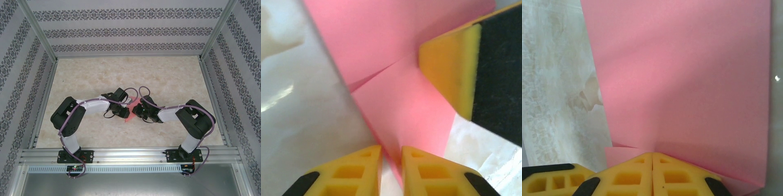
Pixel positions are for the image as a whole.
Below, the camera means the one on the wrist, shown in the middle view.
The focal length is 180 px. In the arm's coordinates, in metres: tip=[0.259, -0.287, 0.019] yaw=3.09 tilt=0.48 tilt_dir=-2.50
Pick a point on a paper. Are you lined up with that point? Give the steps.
Paper: pixel (399, 24)
Spot straight below the gripper: (389, 150)
Gap right in the picture: about 0.005 m
Gap up in the picture: about 0.067 m
Picture right, in the arm's axes = (cos(yaw), sin(yaw)) = (cos(3.09), sin(3.09)) = (-0.999, 0.052)
Picture up, in the arm's axes = (-sin(yaw), cos(yaw)) = (-0.052, -0.999)
Move = gap right * picture right + gap up * picture up = 0.005 * (-0.999, 0.052) + 0.067 * (-0.052, -0.999) = (-0.008, -0.067) m
Target = tip + move = (0.259, -0.287) + (-0.008, -0.067) = (0.251, -0.354) m
Length of the move = sqrt((-0.008)^2 + (-0.067)^2) = 0.067 m
Lined up (within 0.02 m)? 0.067 >= 0.02, so no
